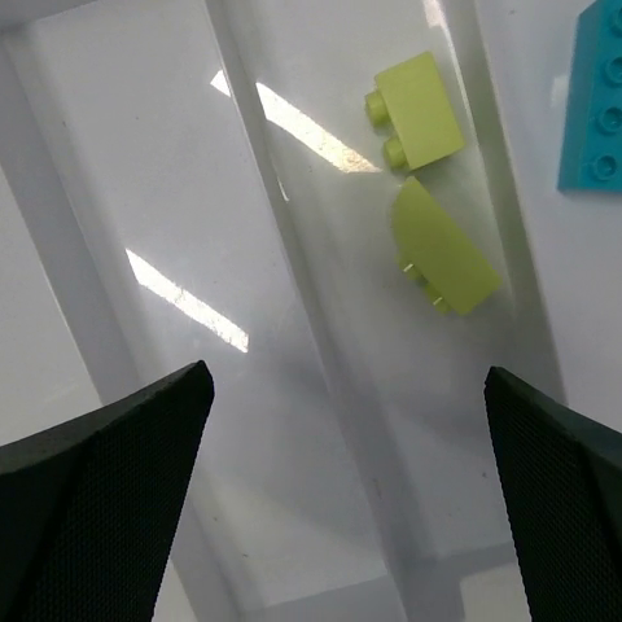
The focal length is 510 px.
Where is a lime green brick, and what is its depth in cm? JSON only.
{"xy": [410, 100], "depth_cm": 16.0}
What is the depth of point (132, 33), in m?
0.181
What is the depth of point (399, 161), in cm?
16.8
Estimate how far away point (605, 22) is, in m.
0.167
